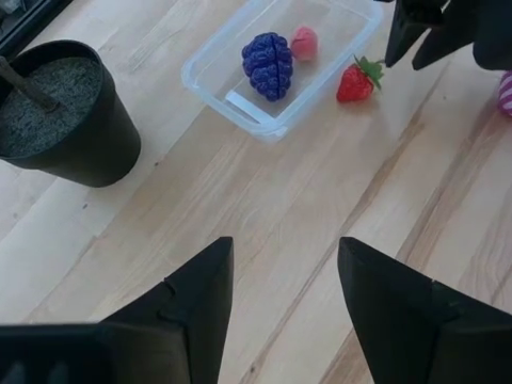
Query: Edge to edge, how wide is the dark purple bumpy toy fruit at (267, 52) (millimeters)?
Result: Just about 44mm.
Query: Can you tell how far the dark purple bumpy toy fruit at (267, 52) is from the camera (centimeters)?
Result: It's roughly 31.5cm from the lens.
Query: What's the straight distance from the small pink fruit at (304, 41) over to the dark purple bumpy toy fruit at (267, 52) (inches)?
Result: Around 2.1in, point to point.
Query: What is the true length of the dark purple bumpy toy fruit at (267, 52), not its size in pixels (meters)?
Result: I'd say 0.062m.
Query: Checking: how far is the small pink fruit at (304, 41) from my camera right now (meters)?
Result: 0.342m, roughly.
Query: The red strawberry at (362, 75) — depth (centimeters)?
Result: 31.3cm.
